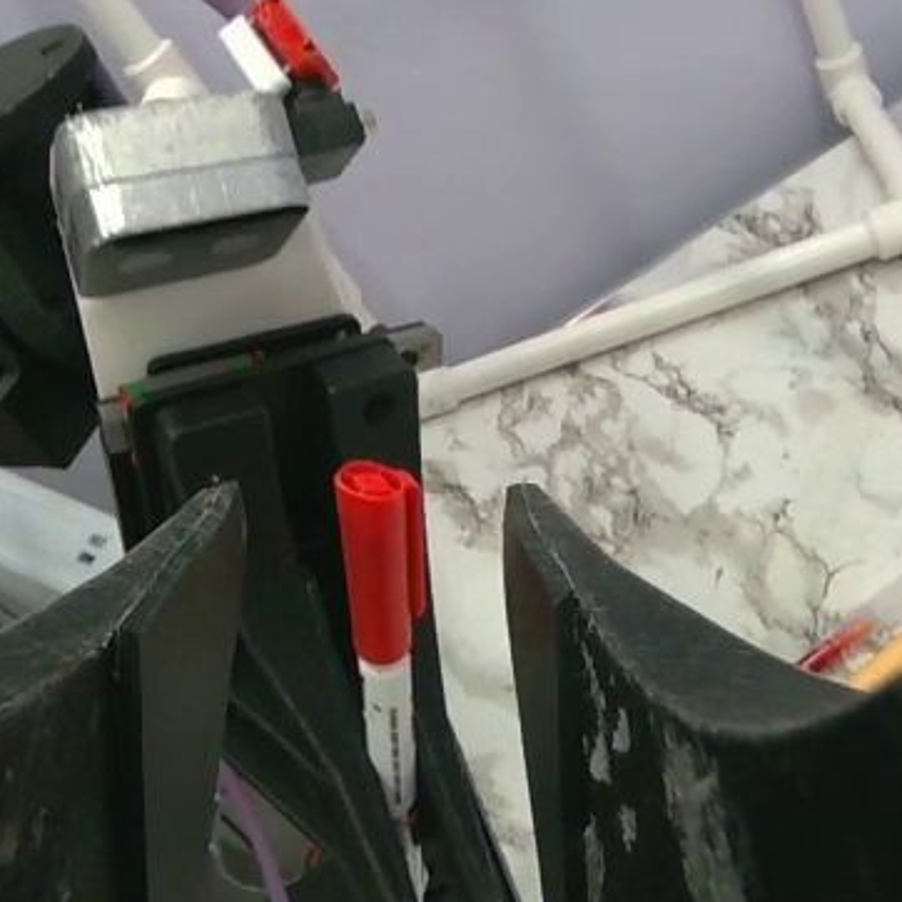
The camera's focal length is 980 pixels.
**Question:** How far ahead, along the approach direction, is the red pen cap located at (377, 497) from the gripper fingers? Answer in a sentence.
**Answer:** The forward distance from the fingertips along the tool axis to the red pen cap located at (377, 497) is 0.4 inches.

